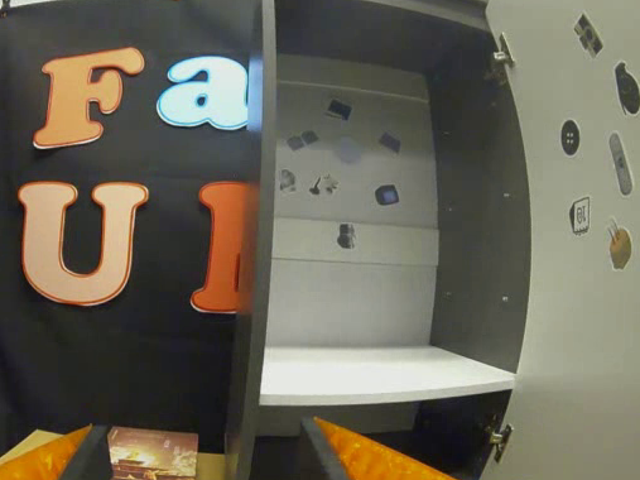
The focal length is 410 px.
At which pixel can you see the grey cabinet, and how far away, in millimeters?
(369,167), 733 millimeters

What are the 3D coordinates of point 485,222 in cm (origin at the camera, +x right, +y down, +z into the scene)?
(26.5, -3.0, 60.3)

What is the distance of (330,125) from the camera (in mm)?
725

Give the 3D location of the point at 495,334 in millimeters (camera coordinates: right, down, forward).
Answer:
(267, 148, 544)

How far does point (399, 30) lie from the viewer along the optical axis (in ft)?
1.892

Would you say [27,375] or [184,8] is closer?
[27,375]

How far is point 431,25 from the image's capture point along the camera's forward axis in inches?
21.27

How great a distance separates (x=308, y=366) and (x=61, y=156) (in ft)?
2.423

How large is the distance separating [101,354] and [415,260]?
2.203 feet

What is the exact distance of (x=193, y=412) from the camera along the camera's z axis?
77.6 centimetres

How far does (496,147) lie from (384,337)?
0.410 m

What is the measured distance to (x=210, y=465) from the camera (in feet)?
2.247

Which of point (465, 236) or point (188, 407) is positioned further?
point (188, 407)

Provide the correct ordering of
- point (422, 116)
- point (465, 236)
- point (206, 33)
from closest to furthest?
point (465, 236) → point (422, 116) → point (206, 33)

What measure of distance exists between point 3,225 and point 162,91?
0.525 metres

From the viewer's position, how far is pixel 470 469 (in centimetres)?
48.1

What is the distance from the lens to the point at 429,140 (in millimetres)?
770

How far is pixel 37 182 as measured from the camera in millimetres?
733
